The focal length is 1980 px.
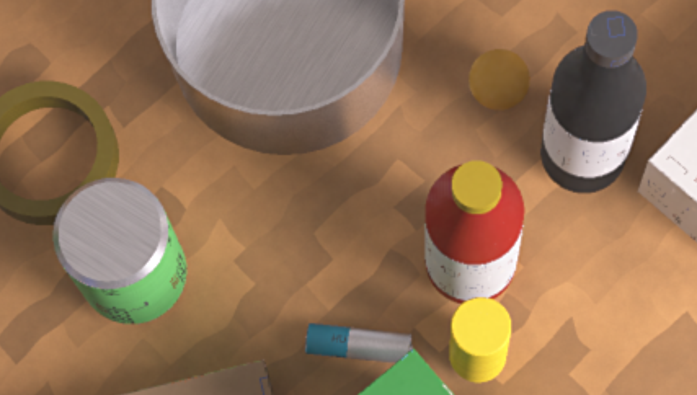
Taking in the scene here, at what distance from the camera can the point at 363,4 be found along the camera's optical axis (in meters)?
1.421

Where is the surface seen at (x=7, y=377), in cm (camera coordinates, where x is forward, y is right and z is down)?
(135.8, -23.3, 12.3)

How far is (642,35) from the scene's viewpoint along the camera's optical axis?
141.0 centimetres

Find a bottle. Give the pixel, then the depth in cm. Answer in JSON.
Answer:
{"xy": [594, 106], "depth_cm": 122.8}

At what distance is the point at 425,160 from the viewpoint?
4.561ft

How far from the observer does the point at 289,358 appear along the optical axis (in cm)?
135.4

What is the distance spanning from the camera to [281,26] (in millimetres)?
1418

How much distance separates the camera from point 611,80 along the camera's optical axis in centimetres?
120.0

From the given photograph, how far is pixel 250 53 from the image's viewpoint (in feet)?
4.638

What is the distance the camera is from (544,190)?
4.530ft
